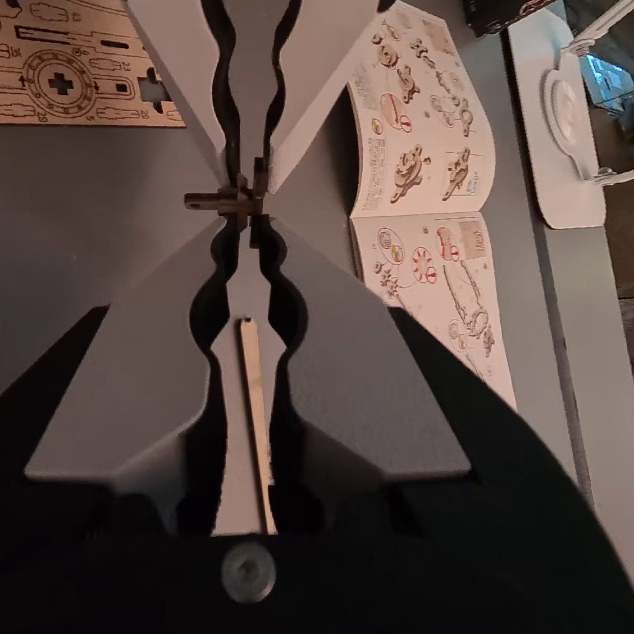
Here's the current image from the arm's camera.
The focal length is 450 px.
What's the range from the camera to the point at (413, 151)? 26.3 centimetres.
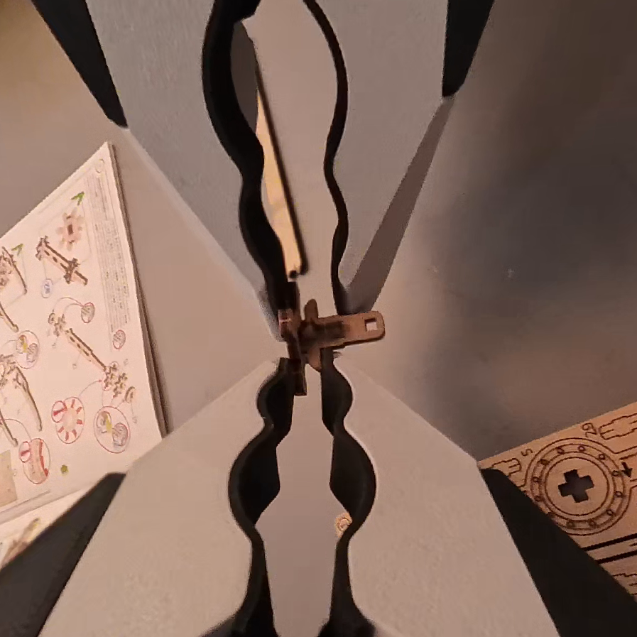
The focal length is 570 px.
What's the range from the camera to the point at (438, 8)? 11.0 centimetres.
